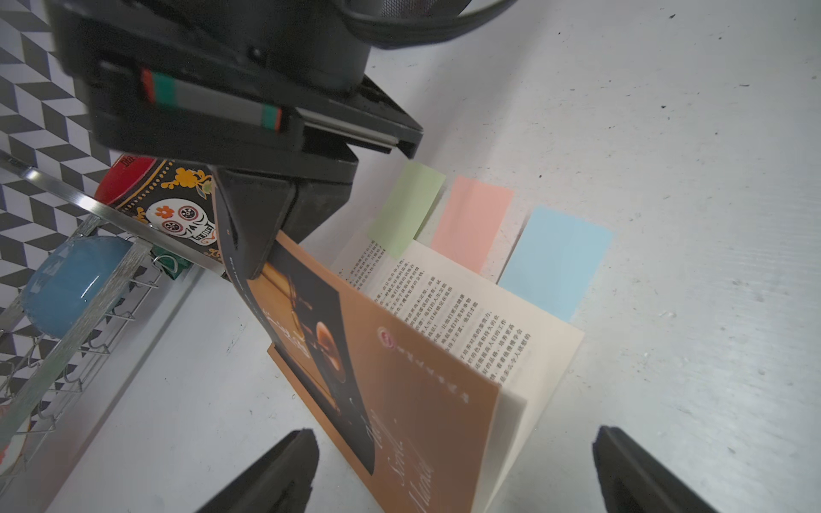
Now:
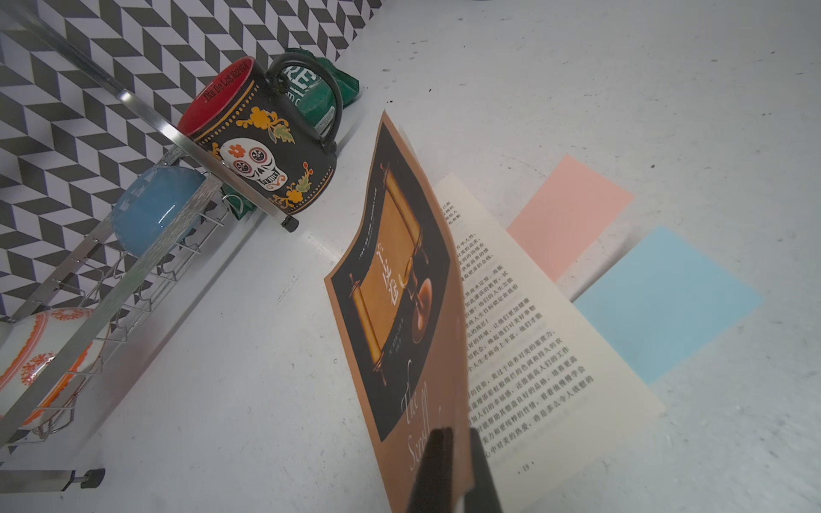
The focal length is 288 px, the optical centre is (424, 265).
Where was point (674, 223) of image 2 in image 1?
[559, 219]
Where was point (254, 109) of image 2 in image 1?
[179, 170]
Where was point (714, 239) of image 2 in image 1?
[588, 227]
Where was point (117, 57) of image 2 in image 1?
[13, 134]
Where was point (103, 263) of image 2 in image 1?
[12, 354]
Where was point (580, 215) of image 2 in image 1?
[490, 224]
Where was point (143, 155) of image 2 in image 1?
[53, 230]
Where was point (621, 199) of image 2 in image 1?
[518, 205]
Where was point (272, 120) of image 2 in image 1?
[199, 178]
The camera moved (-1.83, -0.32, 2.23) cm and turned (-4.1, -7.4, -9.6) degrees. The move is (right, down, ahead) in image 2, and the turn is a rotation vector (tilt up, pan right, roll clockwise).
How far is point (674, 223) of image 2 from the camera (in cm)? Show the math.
In image 1: (559, 219)
Lens distortion: small
With the camera's turn undone = (559, 219) rotated by (4.1, 7.4, 9.6) degrees = (618, 222)
Shift in x = 618 - 674 = -56 px
Pixels from centre = 618 - 424 = 194 px
Depth = (focal length * move right - pixels from centre * move ahead) / shift = (288 * (-1.83) - 194 * 2.23) / (-56) = (-527.04 - 432.62) / (-56) = -959.66 / (-56) = 17.1 cm
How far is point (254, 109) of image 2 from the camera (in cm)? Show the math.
In image 1: (179, 170)
Lens distortion: small, but non-square pixels can throw off triangulation
Depth by eye ≈ 26.7 cm
